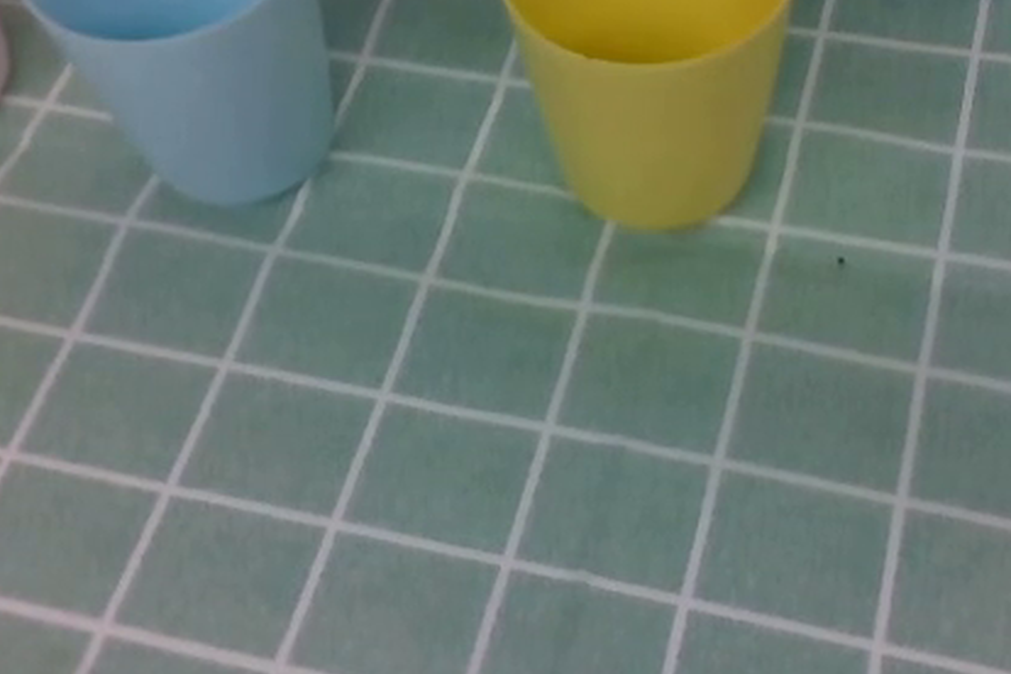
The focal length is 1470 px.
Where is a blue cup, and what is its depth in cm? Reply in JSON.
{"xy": [181, 8], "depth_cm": 45.1}
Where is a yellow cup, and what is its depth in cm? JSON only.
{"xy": [650, 37], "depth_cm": 45.0}
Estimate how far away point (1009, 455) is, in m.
0.391
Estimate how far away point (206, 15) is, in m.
0.455
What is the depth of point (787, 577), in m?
0.376
